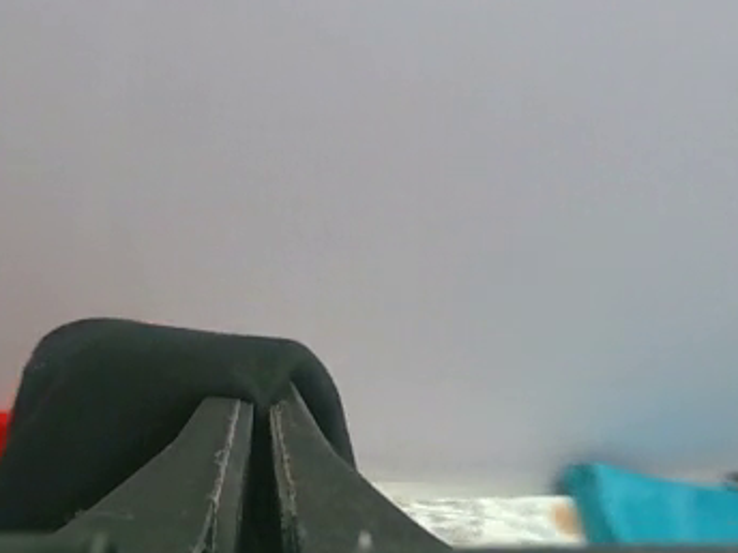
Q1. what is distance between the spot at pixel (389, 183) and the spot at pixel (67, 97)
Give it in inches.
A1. I'd say 9.3 inches.

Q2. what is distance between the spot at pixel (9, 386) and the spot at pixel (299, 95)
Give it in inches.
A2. I'd say 13.3 inches.

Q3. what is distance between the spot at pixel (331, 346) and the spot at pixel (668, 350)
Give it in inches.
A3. I'd say 13.5 inches.

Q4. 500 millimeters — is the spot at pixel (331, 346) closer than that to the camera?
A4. No

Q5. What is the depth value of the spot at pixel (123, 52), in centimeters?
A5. It's about 50.2 centimeters away.

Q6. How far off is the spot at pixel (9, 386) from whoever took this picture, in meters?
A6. Around 0.653 meters.

